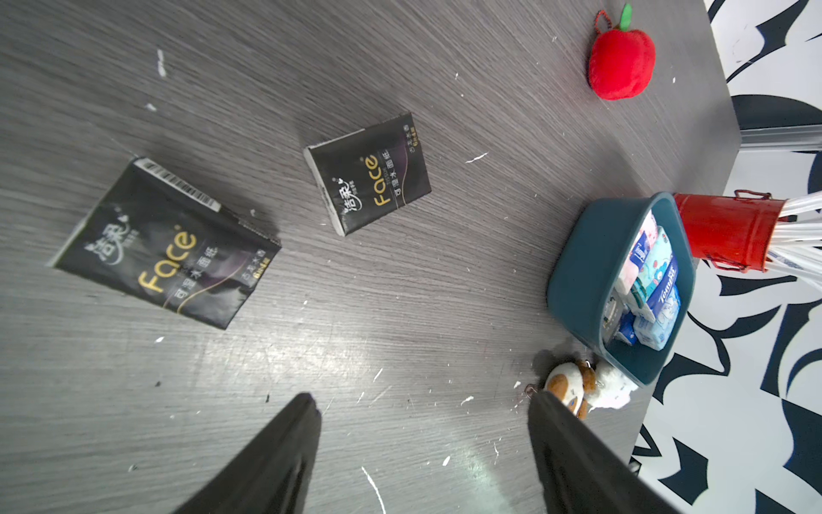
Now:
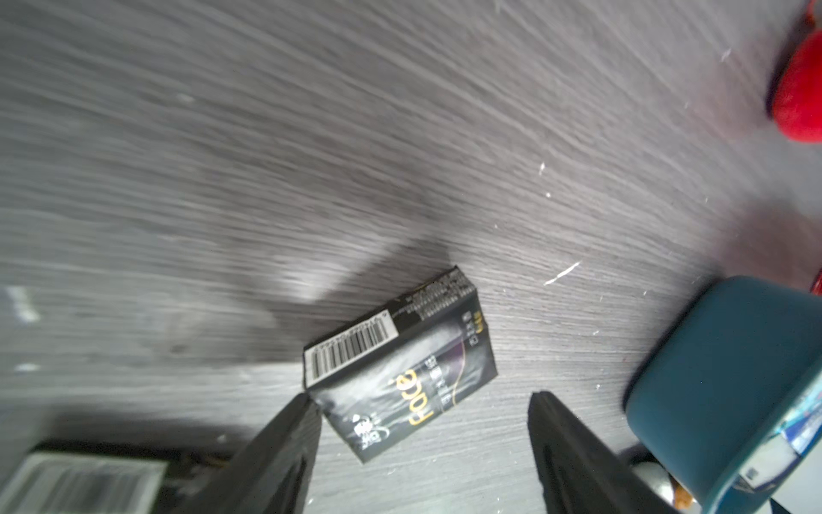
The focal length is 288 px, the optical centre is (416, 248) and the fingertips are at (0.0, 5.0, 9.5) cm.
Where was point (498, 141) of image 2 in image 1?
[430, 50]
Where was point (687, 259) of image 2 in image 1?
[560, 178]
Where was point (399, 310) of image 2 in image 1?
[369, 126]
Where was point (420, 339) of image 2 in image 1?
[378, 134]
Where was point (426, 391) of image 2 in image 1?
[384, 177]
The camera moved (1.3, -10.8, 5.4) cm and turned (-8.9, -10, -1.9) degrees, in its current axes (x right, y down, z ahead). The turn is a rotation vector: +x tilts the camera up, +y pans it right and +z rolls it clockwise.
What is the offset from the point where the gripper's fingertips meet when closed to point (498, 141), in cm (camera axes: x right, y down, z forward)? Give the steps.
Match in image 1: (430, 50)
Lens distortion: small, but non-square pixels can throw off triangulation
Depth by eye ≈ 10.5 cm
Right of the camera ≈ 3.0 cm
Down from the camera ≈ -3.7 cm
From the fingertips = (right, down, depth) − fingertips = (3.0, -3.7, 10.5) − (0.0, 5.0, 9.5) = (3.0, -8.7, 1.0) cm
Would closing now pinch that exact spot? no
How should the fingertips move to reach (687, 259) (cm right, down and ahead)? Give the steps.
Match in image 1: (560, 178)
Lens distortion: small
Without the rotation = (560, 178) rotated by (8.9, 10, 1.9) degrees = (644, 123)
Parallax in y = 123 − 259 = -136 px
Pixels from centre = 123 − 248 = -125 px
Depth = (focal length × move down − pixels from centre × move ahead) / parallax = (288 × (-10.8) − (-125) × 5.4) / (-136) = (-3110.4 − (-675)) / (-136) = -2435.4 / (-136) = 17.9 cm
Right of the camera = (x − centre x) × depth / focal length = (687 − 416) × 17.9 / 288 = 16.8 cm
Down from the camera = (y − centre y) × depth / focal length = (259 − 248) × 17.9 / 288 = 0.7 cm
From the fingertips = (right, down, depth) − fingertips = (16.8, 0.7, 17.9) − (0.0, 5.0, 9.5) = (16.8, -4.3, 8.4) cm
Would closing now pinch that exact spot? no
